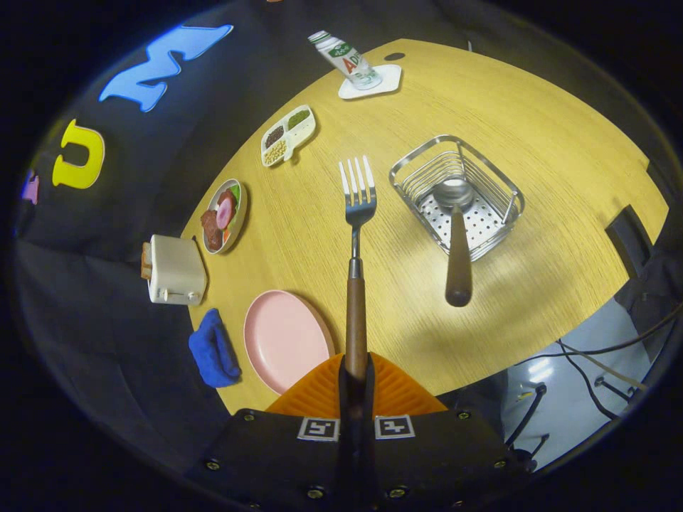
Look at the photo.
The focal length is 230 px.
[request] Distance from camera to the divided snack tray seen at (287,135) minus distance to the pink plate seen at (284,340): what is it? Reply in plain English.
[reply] The front-to-back separation from the pink plate seen at (284,340) back to the divided snack tray seen at (287,135) is 11.1 cm.
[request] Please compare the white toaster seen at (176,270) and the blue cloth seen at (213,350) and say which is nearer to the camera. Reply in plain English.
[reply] Comparing the white toaster seen at (176,270) with the blue cloth seen at (213,350), the nearer to the camera is the blue cloth.
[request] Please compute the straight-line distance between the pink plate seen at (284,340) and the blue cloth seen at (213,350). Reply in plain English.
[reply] Measured point to point, the pink plate seen at (284,340) and the blue cloth seen at (213,350) are 18.9 cm apart.
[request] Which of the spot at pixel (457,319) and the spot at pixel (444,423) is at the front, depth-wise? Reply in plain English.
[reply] Between the spot at pixel (457,319) and the spot at pixel (444,423), the one that comes first in depth is the spot at pixel (444,423).
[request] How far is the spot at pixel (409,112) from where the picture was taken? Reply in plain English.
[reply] The camera sees the spot at pixel (409,112) at a depth of 30.4 cm.
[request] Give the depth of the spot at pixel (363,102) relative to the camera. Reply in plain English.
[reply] The spot at pixel (363,102) sits 37.1 cm from the camera.
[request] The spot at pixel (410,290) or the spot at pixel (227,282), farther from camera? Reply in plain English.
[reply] Of the two, the spot at pixel (410,290) and the spot at pixel (227,282), the farther is the spot at pixel (227,282).
